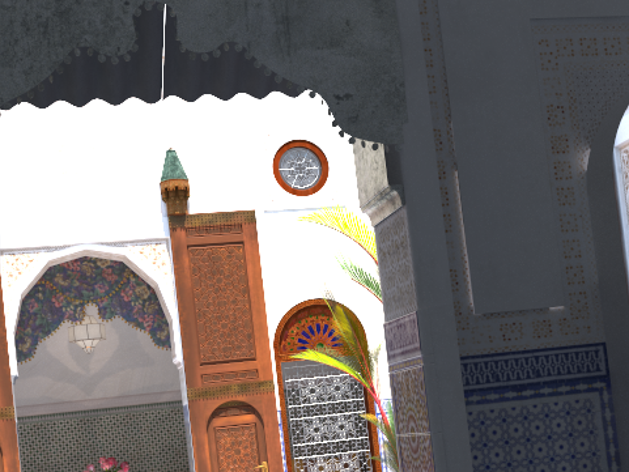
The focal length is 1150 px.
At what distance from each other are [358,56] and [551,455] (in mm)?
1140

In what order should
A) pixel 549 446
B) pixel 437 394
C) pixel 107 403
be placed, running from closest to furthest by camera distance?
pixel 437 394 → pixel 549 446 → pixel 107 403

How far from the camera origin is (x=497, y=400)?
2964 mm

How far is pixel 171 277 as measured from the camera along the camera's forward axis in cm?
750

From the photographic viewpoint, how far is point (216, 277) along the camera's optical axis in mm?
7499

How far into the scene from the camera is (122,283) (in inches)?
303

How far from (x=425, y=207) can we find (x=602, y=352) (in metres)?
0.72

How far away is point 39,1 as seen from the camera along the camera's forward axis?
2602mm

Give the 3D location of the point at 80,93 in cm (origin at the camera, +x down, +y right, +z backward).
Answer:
(-43, -71, -356)

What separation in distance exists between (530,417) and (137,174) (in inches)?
196

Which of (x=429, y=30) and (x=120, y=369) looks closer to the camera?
(x=429, y=30)

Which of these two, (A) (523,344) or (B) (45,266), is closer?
(A) (523,344)

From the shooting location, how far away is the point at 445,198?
3.04 m

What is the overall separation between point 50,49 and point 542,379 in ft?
4.85

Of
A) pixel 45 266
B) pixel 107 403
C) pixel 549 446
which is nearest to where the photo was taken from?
pixel 549 446

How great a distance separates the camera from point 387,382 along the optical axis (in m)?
7.68

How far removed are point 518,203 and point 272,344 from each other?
4.63 meters

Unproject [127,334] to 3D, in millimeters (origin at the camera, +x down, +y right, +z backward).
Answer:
(831, -1578, -9648)

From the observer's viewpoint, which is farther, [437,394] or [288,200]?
[288,200]

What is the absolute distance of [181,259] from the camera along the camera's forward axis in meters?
7.47

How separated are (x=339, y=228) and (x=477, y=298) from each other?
4227 mm

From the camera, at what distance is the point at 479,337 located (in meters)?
2.98

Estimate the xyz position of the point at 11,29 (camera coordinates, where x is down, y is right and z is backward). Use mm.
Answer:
(-445, -662, -2576)
